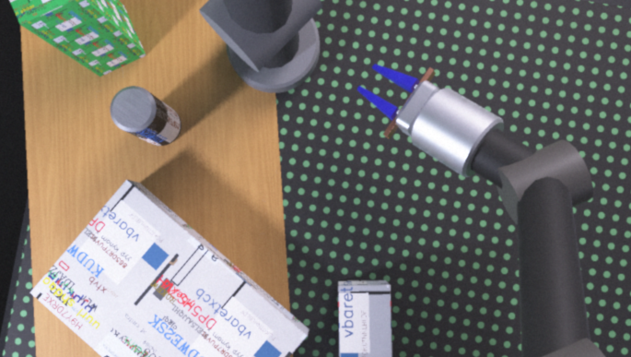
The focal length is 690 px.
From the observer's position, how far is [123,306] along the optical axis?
33.12 inches

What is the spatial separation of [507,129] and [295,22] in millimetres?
334

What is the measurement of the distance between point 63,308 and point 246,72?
1.221ft

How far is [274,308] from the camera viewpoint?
83.5 centimetres

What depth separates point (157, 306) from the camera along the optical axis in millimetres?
840

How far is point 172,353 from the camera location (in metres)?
0.835

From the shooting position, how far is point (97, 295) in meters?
0.843

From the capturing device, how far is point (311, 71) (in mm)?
900

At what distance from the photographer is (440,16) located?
2.993 feet

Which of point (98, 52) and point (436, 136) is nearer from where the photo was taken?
point (436, 136)

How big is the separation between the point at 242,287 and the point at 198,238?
8.6 centimetres

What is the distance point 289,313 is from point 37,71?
467mm

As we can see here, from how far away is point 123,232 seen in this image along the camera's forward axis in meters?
0.848

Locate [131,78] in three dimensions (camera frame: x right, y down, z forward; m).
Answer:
(-0.246, -0.133, 0.919)

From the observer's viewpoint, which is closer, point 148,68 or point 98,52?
point 98,52

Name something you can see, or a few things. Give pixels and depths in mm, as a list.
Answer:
- box (365, 339): 806 mm
- can (145, 116): 778 mm

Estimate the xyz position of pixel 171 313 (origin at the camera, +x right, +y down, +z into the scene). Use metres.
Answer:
(-0.177, 0.165, 0.839)
